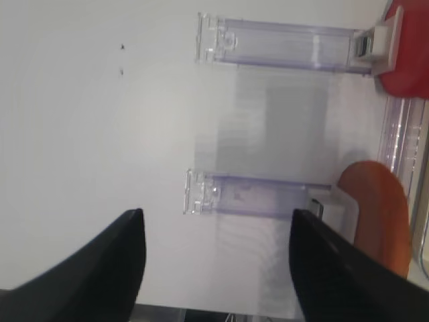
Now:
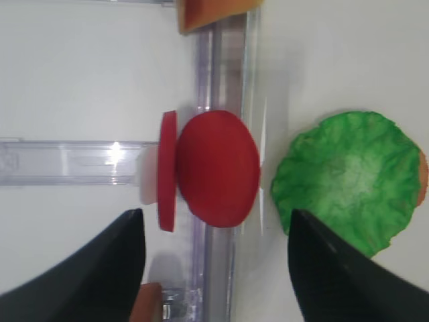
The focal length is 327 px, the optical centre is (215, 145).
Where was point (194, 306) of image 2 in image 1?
hidden
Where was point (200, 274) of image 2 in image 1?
hidden
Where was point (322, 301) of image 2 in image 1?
on the gripper
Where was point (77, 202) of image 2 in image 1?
[283, 85]
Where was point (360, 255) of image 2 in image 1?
on the gripper
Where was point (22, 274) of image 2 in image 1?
[224, 151]
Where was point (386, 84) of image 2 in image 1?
out of view
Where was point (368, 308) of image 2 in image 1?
on the gripper
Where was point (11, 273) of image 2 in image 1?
[214, 149]
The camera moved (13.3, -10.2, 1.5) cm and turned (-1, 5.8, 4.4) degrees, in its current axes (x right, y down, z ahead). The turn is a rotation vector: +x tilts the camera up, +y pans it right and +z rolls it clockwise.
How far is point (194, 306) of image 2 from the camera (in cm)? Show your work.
Match in image 1: hidden, so can't triangulate
Estimated depth ≈ 28.5 cm
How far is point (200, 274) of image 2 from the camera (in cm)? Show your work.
Match in image 1: hidden, so can't triangulate
Estimated depth ≈ 28.3 cm
